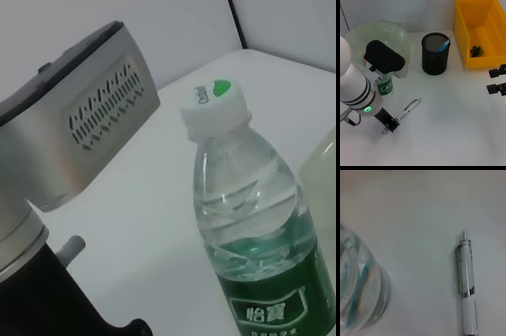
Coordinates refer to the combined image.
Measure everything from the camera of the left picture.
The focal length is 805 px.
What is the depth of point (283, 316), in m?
0.433
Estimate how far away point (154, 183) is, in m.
0.747
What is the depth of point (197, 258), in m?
0.615
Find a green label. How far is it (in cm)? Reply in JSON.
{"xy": [282, 309], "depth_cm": 43.1}
